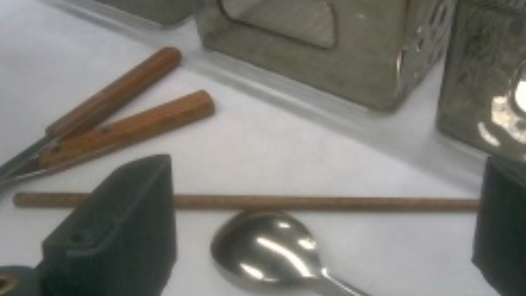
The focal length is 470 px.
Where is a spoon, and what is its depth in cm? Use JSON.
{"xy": [263, 245], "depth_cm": 20.6}
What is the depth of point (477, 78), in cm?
20.5
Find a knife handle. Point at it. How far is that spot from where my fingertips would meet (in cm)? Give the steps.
Where the fingertips would meet: pixel (319, 179), depth ≈ 11.2 cm
Knife handle: pixel (82, 119), depth ≈ 26.7 cm
Forward = object depth − fingertip depth = 26.7 − 11.2 = 15.5 cm
Right of the fingertips ≈ -12.4 cm
Down from the fingertips ≈ -2.6 cm
Distance = √(forward² + right² + down²) = √(15.5² + (-12.4)² + (-2.6)²) = 20.0 cm
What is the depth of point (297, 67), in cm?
27.7
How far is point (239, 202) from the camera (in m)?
0.223
